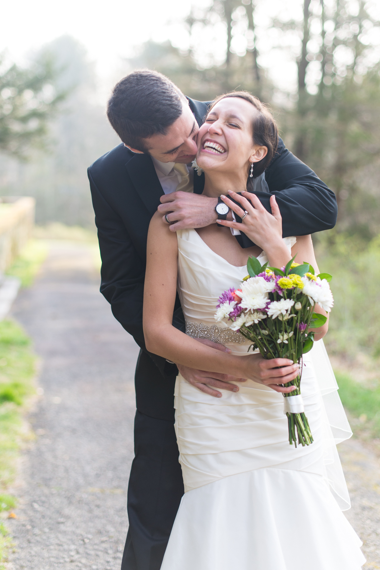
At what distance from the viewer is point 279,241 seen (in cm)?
200

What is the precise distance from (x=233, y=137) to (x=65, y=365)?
212 inches

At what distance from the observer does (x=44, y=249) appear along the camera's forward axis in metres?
18.8

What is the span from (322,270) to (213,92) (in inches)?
162

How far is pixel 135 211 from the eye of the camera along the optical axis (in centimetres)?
233

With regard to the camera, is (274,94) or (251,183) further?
(274,94)

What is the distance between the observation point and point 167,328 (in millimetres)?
2036

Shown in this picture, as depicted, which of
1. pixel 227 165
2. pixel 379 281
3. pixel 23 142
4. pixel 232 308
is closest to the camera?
pixel 232 308

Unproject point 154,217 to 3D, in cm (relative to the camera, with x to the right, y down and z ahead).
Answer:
(-14, -27, 214)

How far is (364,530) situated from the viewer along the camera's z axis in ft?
11.2

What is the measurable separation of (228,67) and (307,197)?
31.6ft

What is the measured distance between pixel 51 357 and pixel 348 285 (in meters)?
4.39

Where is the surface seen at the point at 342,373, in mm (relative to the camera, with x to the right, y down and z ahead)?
(1741, 1008, 6140)

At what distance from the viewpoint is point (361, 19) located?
32.4 ft

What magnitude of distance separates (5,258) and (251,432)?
1177 cm

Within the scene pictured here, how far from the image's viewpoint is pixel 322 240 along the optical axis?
1034 centimetres

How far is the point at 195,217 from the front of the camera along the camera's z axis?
2.01m

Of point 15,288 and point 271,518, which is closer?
point 271,518

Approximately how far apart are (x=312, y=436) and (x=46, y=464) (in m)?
2.88

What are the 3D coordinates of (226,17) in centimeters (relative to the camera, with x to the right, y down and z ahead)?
(74, -546, 1077)

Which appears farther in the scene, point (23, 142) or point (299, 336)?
point (23, 142)

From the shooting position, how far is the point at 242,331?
1.82 metres

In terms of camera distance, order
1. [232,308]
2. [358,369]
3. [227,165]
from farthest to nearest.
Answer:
[358,369]
[227,165]
[232,308]
